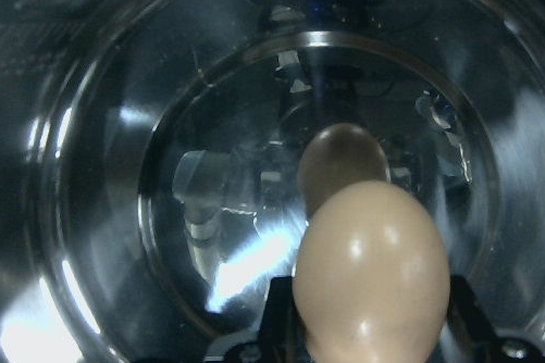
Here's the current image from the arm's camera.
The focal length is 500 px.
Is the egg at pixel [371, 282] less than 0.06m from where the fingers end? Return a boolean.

true

